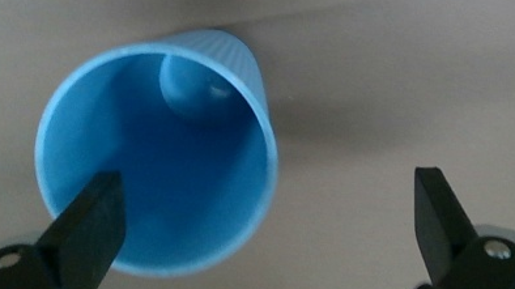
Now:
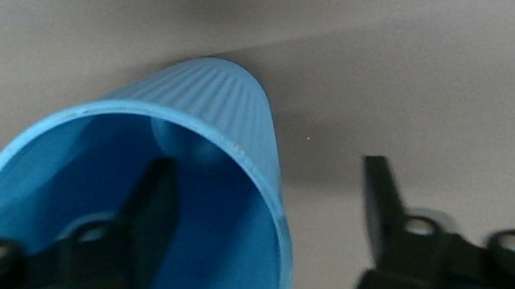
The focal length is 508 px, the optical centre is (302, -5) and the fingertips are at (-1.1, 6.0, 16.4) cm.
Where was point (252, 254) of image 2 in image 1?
[246, 173]
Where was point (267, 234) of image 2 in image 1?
[257, 165]
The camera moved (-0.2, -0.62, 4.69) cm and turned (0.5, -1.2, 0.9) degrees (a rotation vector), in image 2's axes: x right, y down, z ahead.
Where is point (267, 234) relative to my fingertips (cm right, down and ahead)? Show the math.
In image 1: (257, 165)
Lens distortion: small
Without the rotation = (257, 165) rotated by (-0.5, 1.2, -0.9) degrees = (270, 170)
Shift in y = 170 - 234 = -64 px
Pixels from centre = 170 - (-5) = 175 px
Depth = (focal length × move down - pixels from centre × move ahead) / shift = (508 × (-0.62) - 175 × 4.69) / (-64) = (-314.96 - 820.75) / (-64) = -1135.71 / (-64) = 17.7 cm
Right of the camera = (x - centre x) × depth / focal length = (267 - 302) × 17.7 / 508 = -1.2 cm
Down from the camera = (y - centre y) × depth / focal length = (234 - (-5)) × 17.7 / 508 = 8.3 cm
Offset = (right, down, depth) - fingertips = (-1.2, 8.3, 17.7) - (-1.1, 6.0, 16.4) = (-0.1, 2.3, 1.3) cm
Between the fingers? no
